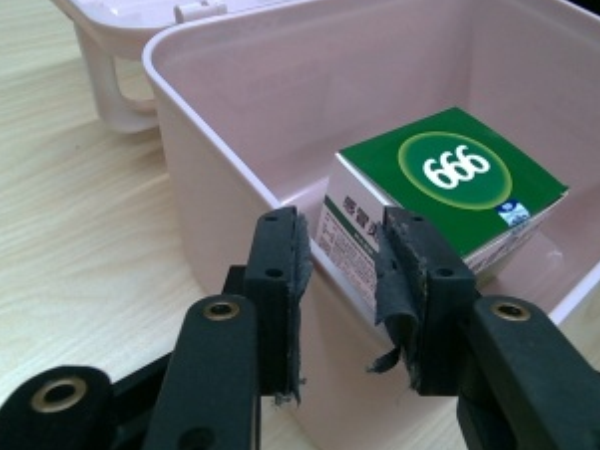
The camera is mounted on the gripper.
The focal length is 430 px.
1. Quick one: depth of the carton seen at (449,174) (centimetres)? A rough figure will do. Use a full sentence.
The z-distance from the camera to the carton seen at (449,174) is 20 cm.
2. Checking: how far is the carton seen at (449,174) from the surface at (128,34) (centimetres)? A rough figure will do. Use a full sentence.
As the crow flies, the carton seen at (449,174) to the surface at (128,34) is 16 cm.
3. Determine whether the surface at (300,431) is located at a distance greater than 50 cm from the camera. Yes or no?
no
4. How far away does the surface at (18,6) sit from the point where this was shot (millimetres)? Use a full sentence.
Along the camera's viewing axis, the surface at (18,6) is 407 mm out.
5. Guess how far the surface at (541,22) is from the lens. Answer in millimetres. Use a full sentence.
In this image, the depth of the surface at (541,22) is roughly 238 mm.
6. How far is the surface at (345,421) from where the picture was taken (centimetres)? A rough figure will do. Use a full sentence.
The surface at (345,421) sits 15 cm from the camera.
